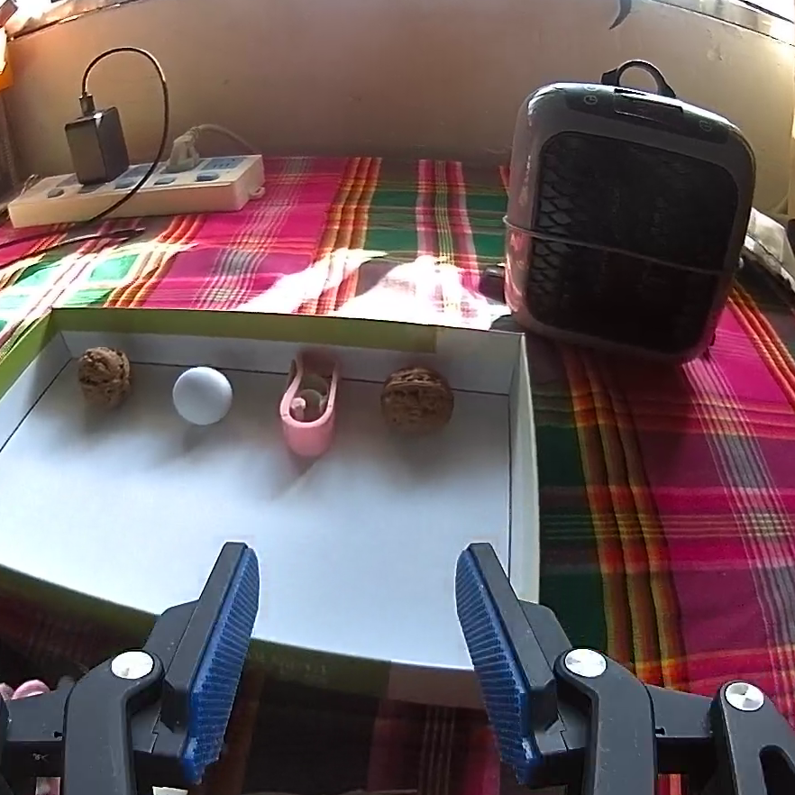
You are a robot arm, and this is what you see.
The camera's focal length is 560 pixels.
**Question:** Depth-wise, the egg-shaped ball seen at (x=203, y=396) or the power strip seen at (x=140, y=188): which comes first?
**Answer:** The egg-shaped ball

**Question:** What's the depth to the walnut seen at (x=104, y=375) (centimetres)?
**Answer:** 23.6 centimetres

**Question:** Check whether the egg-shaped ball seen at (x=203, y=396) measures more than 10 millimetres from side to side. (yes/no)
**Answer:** Yes

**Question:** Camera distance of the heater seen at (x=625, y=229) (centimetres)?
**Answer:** 21.5 centimetres

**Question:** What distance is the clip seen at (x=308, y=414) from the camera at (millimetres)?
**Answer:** 229 millimetres

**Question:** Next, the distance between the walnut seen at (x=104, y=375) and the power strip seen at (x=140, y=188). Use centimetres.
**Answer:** 26.2 centimetres

